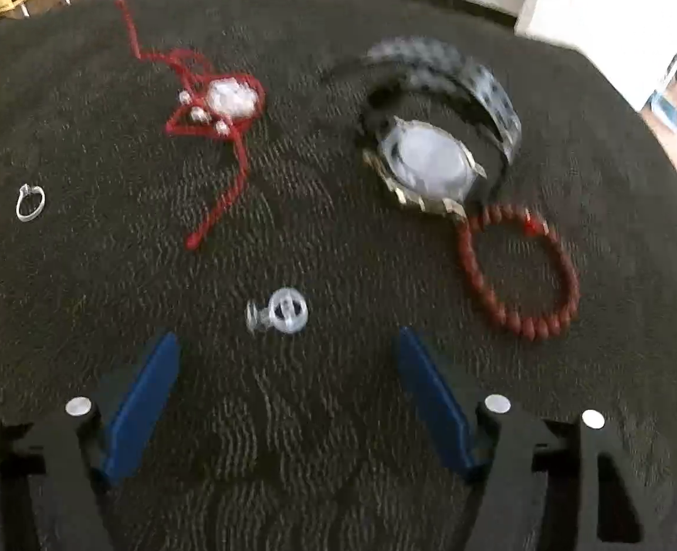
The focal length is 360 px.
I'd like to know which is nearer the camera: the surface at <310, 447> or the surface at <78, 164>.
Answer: The surface at <310, 447>
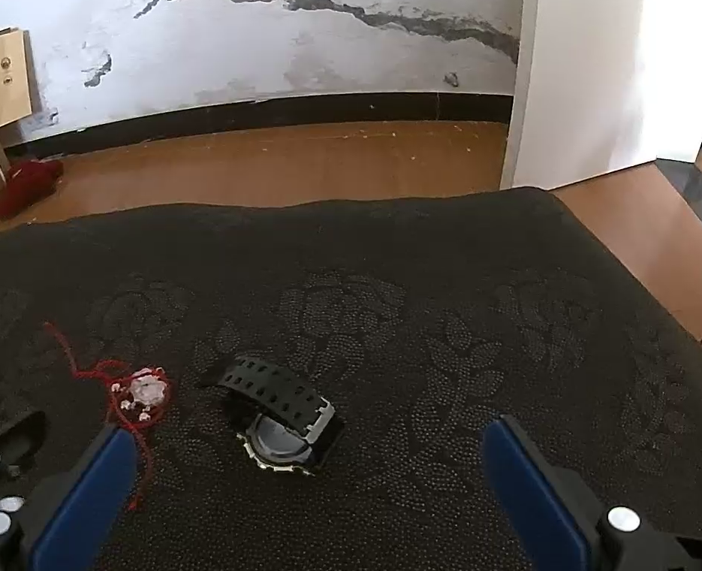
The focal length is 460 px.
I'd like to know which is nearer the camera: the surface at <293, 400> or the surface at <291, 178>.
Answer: The surface at <293, 400>
